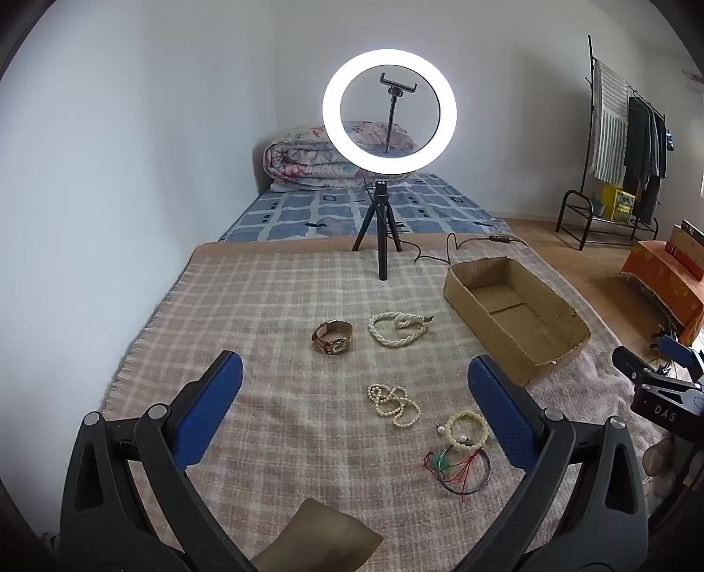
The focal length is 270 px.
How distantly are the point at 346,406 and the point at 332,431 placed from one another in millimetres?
39

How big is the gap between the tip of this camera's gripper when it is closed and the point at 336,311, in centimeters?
34.8

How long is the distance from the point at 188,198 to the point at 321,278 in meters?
0.429

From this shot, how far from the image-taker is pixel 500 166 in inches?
66.05

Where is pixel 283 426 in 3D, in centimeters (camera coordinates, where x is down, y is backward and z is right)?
(18.2, -28.9, -8.5)

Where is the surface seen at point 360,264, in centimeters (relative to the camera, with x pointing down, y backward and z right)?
(-3.0, -61.7, 1.6)

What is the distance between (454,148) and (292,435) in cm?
187.9

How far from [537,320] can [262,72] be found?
1569 millimetres

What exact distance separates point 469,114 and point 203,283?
1.840m

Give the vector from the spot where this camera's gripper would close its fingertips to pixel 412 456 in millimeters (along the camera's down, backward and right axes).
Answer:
(169, -125, 69)

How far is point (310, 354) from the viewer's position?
39.2 centimetres

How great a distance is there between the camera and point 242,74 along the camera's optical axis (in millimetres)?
826

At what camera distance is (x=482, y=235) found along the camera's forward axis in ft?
2.501

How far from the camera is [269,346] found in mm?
400

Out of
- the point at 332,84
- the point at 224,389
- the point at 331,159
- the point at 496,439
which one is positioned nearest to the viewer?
the point at 224,389

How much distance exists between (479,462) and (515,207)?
83.97 inches

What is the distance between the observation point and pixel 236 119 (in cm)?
86.1

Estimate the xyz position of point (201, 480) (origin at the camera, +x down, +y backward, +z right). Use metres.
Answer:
(0.236, -0.211, -0.176)

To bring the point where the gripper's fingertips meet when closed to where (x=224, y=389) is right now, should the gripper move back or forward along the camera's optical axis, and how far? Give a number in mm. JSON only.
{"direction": "back", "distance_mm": 42}

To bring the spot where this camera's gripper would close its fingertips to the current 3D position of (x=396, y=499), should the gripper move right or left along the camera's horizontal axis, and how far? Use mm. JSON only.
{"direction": "right", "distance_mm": 46}

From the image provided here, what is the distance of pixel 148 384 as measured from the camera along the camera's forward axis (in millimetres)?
310

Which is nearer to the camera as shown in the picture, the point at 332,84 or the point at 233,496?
the point at 233,496

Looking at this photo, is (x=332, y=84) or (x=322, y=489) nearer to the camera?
(x=322, y=489)

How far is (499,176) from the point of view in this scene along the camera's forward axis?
5.635 ft

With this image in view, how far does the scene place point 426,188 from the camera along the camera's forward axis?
1.334m

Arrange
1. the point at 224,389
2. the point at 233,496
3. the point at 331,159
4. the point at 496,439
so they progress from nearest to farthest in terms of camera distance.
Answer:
the point at 224,389, the point at 233,496, the point at 496,439, the point at 331,159

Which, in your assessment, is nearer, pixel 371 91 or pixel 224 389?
pixel 224 389
